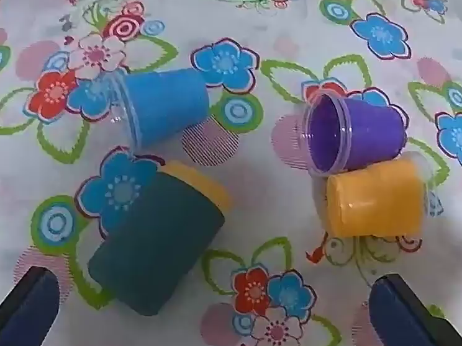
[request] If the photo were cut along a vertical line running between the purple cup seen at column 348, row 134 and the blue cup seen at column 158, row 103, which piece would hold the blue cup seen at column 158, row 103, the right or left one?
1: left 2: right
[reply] 1
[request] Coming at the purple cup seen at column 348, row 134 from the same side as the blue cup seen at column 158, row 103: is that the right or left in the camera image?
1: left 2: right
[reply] 1
